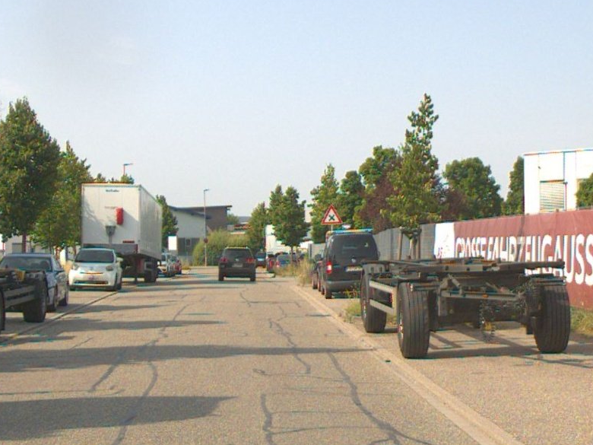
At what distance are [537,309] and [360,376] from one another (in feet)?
11.6

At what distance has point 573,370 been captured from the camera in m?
15.0

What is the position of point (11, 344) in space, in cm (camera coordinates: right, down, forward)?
(-511, 208, 2191)

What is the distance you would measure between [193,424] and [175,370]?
16.3ft

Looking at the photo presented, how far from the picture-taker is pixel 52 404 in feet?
42.6

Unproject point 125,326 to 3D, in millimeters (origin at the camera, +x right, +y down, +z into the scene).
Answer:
(-3507, 2044, 25171)

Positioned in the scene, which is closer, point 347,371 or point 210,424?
point 210,424

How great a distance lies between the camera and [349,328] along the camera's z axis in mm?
24506

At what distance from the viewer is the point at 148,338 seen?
21.9m

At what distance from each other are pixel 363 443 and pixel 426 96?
54.1 ft

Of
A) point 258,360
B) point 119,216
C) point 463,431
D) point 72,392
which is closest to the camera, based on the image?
point 463,431

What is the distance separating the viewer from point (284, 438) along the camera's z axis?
10521mm

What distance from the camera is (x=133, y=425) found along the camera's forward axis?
1109cm

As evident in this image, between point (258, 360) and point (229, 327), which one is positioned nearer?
point (258, 360)

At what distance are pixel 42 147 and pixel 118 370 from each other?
1147 inches

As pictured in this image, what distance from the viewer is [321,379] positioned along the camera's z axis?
1522cm

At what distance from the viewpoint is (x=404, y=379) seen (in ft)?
50.0

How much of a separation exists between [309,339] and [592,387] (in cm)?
885

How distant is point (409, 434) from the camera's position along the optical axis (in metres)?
10.7

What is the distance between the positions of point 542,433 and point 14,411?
540cm

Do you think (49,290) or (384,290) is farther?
(49,290)

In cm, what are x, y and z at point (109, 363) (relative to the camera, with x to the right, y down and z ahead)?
(-268, 192, 1755)

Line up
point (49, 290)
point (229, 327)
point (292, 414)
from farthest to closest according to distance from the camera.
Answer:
point (49, 290) → point (229, 327) → point (292, 414)
